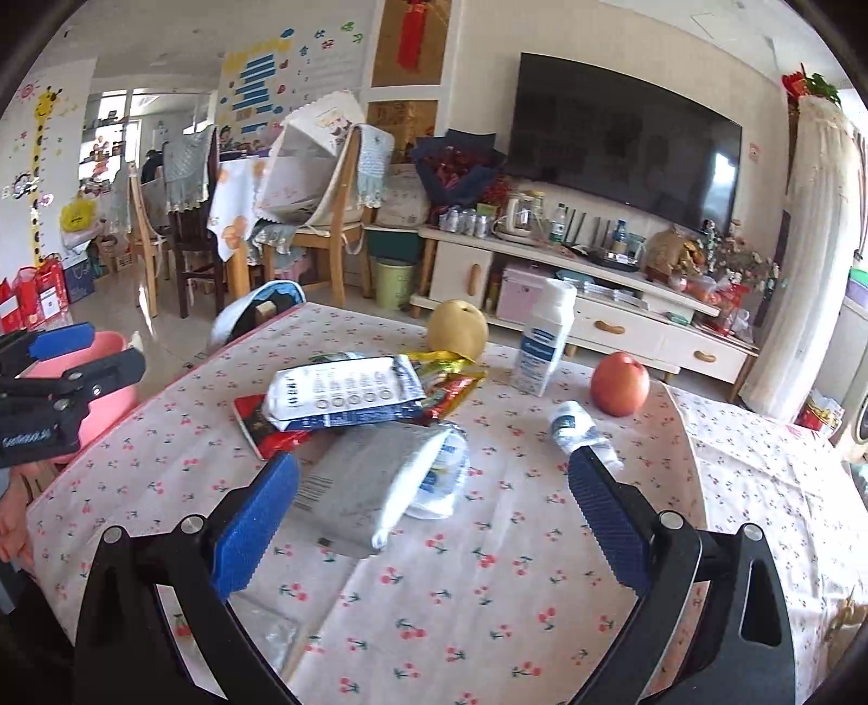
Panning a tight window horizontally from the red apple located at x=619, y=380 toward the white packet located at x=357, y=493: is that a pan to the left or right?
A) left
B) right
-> A
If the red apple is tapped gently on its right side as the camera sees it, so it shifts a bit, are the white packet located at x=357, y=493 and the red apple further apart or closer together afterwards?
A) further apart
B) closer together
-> B
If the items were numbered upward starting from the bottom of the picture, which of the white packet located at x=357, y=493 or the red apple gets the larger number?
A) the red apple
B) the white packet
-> A
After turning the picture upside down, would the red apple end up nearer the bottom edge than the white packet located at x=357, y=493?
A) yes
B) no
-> A
